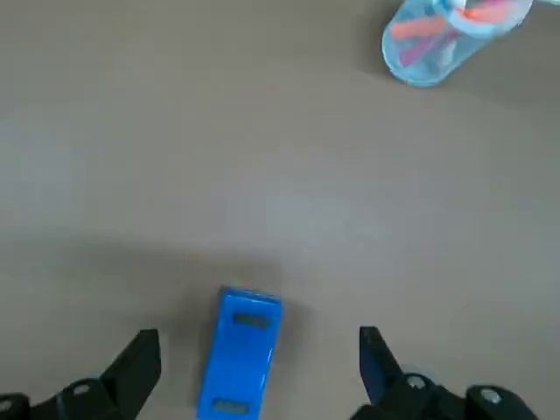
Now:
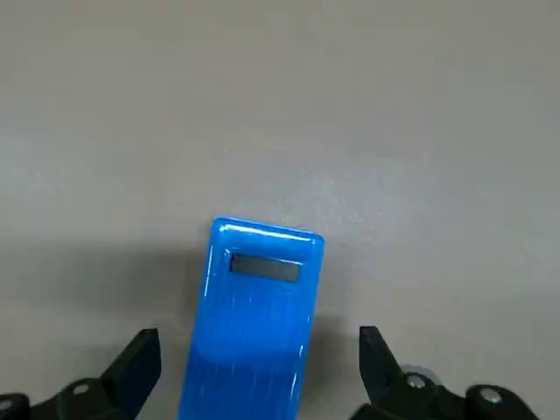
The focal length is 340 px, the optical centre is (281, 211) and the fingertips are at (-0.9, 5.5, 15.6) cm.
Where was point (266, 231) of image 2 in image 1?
[253, 299]
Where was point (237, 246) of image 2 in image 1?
[237, 307]
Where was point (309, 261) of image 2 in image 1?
[275, 317]
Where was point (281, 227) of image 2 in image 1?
[261, 297]
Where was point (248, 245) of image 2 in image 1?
[242, 307]
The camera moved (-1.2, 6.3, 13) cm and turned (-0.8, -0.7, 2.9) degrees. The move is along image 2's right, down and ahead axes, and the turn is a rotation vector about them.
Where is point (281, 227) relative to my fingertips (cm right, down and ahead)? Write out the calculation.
Match in image 1: (261, 297)
Lens distortion: small
With the camera's turn undone = (261, 297) rotated by (0.8, 0.7, -2.9) degrees = (269, 293)
Shift in y = 293 − 227 = 66 px
Pixels from centre = 293 − 211 = 82 px
Depth = (focal length × move down − pixels from centre × move ahead) / shift = (340 × 6.3 − 82 × 13) / 66 = (2142 − 1066) / 66 = 1076 / 66 = 16.3 cm
Right of the camera = (x − centre x) × depth / focal length = (281 − 281) × 16.3 / 340 = 0.0 cm
Down from the camera = (y − centre y) × depth / focal length = (227 − 211) × 16.3 / 340 = 0.8 cm
From the fingertips = (right, down, depth) − fingertips = (0.0, 0.8, 16.3) − (-0.9, 5.5, 15.6) = (0.9, -4.7, 0.7) cm
Is that point where the fingertips would close? no
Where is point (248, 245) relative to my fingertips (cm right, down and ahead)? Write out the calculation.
Match in image 1: (242, 307)
Lens distortion: small
With the camera's turn undone = (242, 307) rotated by (0.8, 0.7, -2.9) degrees = (251, 304)
Shift in y = 304 − 245 = 59 px
Pixels from centre = 304 − 211 = 93 px
Depth = (focal length × move down − pixels from centre × move ahead) / shift = (340 × 6.3 − 93 × 13) / 59 = (2142 − 1209) / 59 = 933 / 59 = 15.8 cm
Right of the camera = (x − centre x) × depth / focal length = (248 − 281) × 15.8 / 340 = -1.5 cm
Down from the camera = (y − centre y) × depth / focal length = (245 − 211) × 15.8 / 340 = 1.6 cm
From the fingertips = (right, down, depth) − fingertips = (-1.5, 1.6, 15.8) − (-0.9, 5.5, 15.6) = (-0.6, -3.9, 0.2) cm
Is that point where the fingertips would close? no
